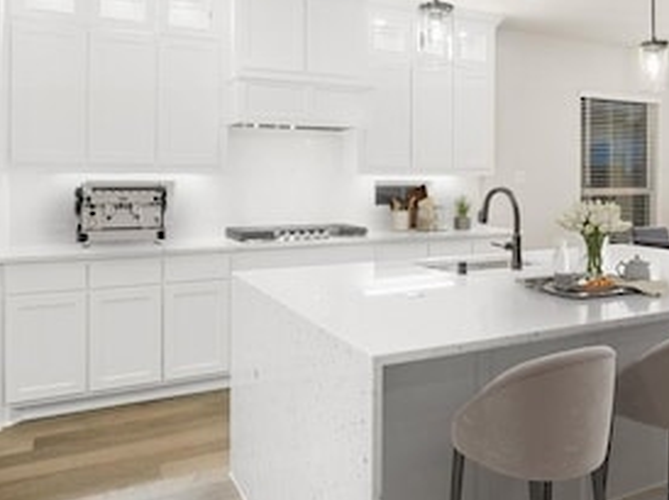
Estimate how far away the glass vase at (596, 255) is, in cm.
252.9
